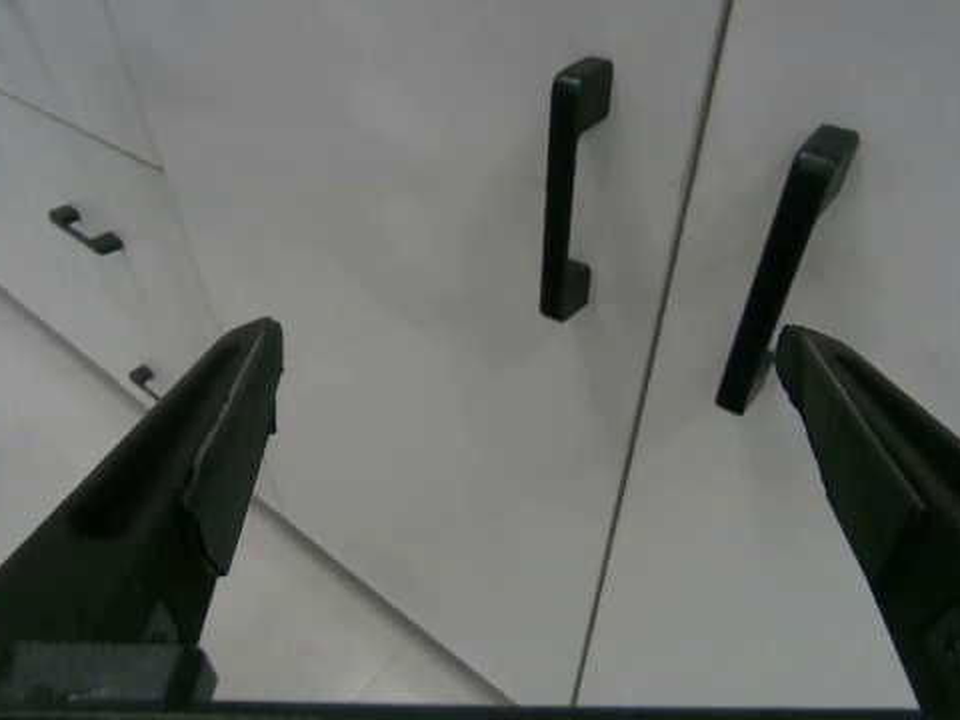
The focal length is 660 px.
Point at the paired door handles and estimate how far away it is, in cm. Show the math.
Location: (561, 191)
Endpoints: (556, 320), (584, 58)
Span in pixels = √((584 − 556)² + (320 − 58)²) = 263 px
Real span ≈ 10.4 cm
Depth = focal length × real span / span in pixels = 660 × 10.4 / 263 = 26.1 cm
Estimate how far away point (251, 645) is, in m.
0.77
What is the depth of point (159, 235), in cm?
56.2
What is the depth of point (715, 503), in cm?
31.8
